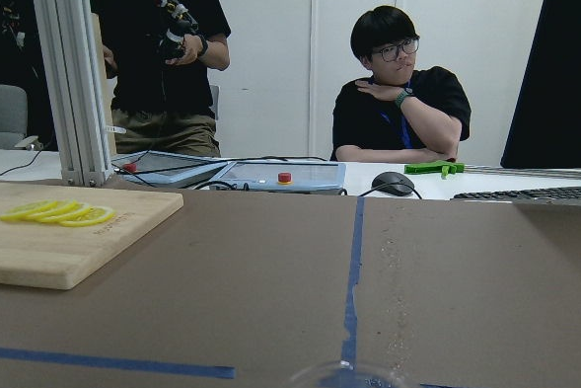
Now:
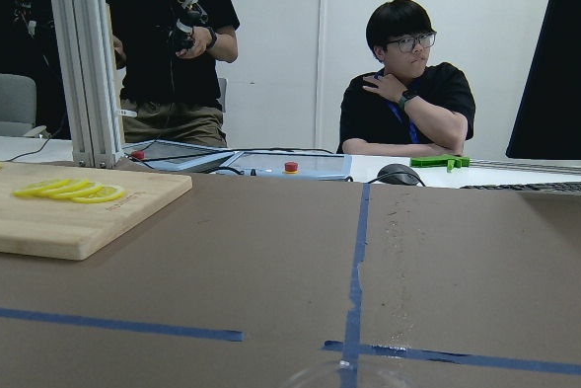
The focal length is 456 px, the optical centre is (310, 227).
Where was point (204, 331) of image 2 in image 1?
[195, 367]
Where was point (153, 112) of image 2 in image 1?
[145, 121]
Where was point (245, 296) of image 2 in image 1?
[237, 327]
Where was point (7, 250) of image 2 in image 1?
out of view
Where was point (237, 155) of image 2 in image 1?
[230, 165]
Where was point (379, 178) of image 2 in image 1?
[373, 189]
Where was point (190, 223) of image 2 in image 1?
[181, 245]
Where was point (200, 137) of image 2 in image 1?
[193, 146]
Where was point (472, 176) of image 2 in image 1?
[467, 182]
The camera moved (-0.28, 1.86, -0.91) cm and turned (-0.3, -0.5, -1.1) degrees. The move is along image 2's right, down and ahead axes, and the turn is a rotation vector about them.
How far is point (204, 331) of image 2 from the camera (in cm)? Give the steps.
Match in image 1: (195, 367)
Lens distortion: small
Without the rotation = (195, 367) rotated by (0.3, 0.5, 1.1) degrees = (197, 362)
Parallax in y = 362 − 331 = 31 px
Pixels from centre = 362 − 227 = 135 px
Depth = (focal length × move down − pixels from centre × move ahead) / parallax = (456 × 1.86 − 135 × (-0.91)) / 31 = (848.16 − (-122.85)) / 31 = 971.01 / 31 = 31.3 cm
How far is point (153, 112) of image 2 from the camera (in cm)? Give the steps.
Match in image 1: (145, 121)
Lens distortion: small
Without the rotation = (145, 121) rotated by (0.3, 0.5, 1.1) degrees = (151, 116)
Parallax in y = 116 − 112 = 4 px, too small to triangulate
Depth ≈ 163.2 cm
